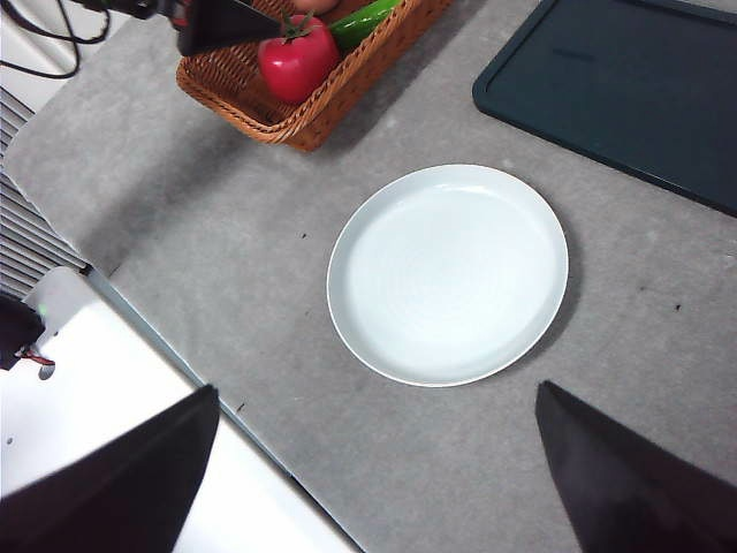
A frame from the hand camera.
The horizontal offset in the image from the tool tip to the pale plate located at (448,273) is 55 millimetres right.
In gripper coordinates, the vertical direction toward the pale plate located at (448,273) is down.
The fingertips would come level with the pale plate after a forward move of 274 millimetres.
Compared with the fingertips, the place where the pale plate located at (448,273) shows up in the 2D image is higher.
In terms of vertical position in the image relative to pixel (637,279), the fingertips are further down.
